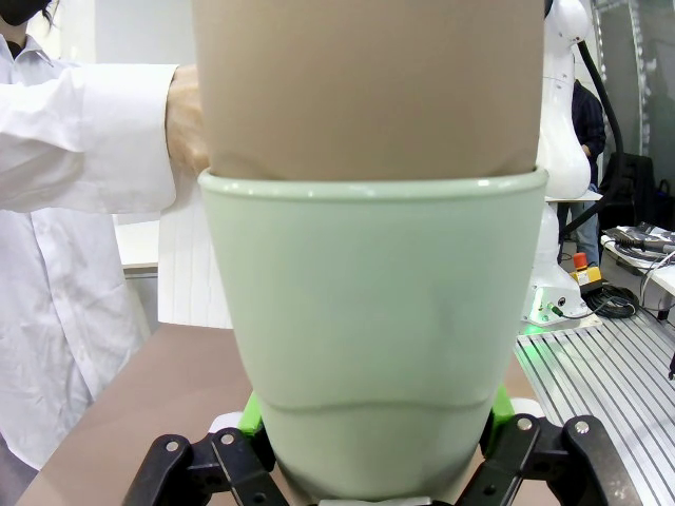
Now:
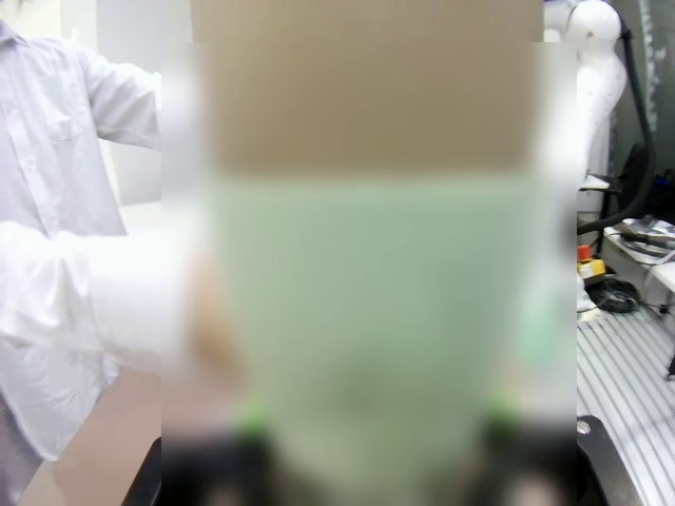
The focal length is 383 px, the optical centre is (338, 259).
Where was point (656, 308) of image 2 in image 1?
[655, 312]
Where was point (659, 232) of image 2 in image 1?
[656, 237]
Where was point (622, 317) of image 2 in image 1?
[621, 323]
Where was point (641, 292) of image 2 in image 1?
[639, 297]
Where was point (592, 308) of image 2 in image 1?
[589, 314]
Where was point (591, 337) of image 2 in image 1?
[590, 343]
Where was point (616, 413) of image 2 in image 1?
[619, 415]
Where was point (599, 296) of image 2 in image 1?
[597, 303]
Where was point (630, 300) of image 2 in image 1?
[628, 306]
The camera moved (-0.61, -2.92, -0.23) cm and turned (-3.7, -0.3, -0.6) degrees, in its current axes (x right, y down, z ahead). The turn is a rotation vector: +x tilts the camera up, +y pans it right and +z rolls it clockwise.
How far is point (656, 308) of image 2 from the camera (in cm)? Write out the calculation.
Match in image 1: (655, 312)
Lens distortion: too large to triangulate
Depth by eye ≈ 72.7 cm
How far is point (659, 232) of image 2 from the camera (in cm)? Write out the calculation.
Match in image 1: (656, 237)
Lens distortion: too large to triangulate
Depth by eye ≈ 86.7 cm
